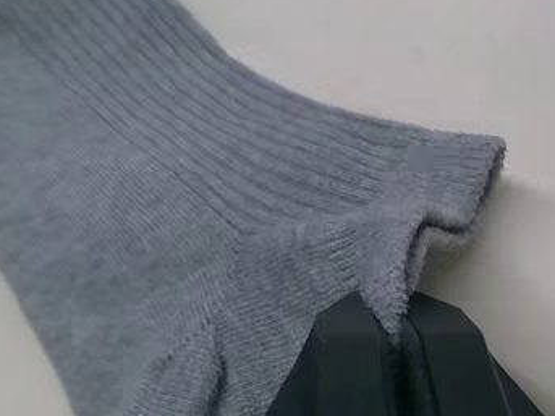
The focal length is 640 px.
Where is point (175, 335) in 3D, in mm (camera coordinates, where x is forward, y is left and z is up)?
(116, 18, -23)

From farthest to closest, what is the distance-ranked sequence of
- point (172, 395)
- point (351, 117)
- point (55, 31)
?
point (55, 31) > point (351, 117) > point (172, 395)

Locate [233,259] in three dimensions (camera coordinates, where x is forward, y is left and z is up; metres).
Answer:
(0.121, 0.008, -0.010)

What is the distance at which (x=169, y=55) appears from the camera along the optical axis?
16.5 centimetres

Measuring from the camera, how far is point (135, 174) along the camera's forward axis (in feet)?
0.479

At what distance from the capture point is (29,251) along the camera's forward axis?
14.1 cm

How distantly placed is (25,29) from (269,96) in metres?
0.080

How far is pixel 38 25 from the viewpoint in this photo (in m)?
0.182

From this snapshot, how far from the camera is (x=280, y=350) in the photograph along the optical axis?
10.4 centimetres

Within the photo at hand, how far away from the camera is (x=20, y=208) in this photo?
0.486ft

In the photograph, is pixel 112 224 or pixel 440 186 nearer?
pixel 440 186

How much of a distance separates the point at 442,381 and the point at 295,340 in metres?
0.040

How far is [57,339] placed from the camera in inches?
5.04

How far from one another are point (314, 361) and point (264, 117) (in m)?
0.081

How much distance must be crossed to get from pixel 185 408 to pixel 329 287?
1.21 inches

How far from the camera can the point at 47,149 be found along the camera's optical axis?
6.22 inches

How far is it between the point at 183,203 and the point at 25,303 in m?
0.039

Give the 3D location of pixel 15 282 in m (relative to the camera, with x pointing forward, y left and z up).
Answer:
(0.139, 0.056, -0.016)

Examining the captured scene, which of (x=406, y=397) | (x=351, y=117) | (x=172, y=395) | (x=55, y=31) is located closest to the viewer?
(x=406, y=397)

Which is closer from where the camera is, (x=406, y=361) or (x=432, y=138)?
(x=406, y=361)

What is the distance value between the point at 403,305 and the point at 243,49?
0.119 metres

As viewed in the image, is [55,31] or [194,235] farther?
[55,31]

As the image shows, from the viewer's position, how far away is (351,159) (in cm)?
12.6
